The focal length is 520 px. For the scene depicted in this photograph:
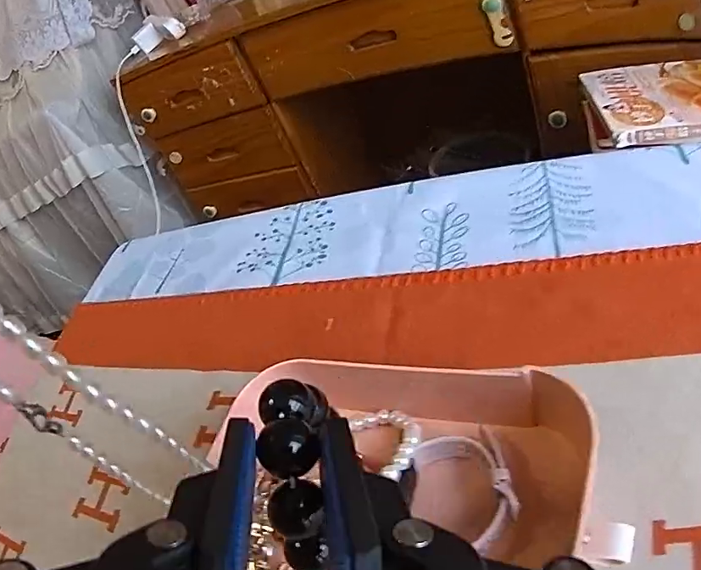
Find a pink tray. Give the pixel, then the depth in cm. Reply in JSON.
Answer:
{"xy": [564, 401], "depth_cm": 20.4}

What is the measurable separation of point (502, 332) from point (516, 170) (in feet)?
0.516

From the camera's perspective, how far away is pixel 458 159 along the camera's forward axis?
46.17 inches

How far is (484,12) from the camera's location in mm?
730

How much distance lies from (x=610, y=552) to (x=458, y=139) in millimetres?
1172

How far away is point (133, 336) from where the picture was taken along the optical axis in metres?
0.412

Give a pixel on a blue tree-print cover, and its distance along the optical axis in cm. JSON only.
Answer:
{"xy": [454, 215], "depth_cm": 37.4}

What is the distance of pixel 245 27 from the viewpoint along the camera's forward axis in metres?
0.855

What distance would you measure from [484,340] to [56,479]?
1.039ft

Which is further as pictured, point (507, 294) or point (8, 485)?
point (8, 485)

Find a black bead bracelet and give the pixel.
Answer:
[293,448]

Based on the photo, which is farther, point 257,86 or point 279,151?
point 279,151

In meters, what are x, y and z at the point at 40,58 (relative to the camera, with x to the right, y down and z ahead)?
(-0.734, -0.564, 1.008)

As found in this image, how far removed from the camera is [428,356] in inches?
11.55

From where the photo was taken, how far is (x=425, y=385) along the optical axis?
239mm

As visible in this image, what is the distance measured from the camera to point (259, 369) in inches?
13.14

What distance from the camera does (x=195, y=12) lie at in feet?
3.579

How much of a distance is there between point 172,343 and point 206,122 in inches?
30.55

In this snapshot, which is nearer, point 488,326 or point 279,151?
point 488,326

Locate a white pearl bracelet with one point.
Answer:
(405, 445)

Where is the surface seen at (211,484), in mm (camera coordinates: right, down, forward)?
(-26, 38, 91)

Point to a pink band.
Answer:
(497, 477)
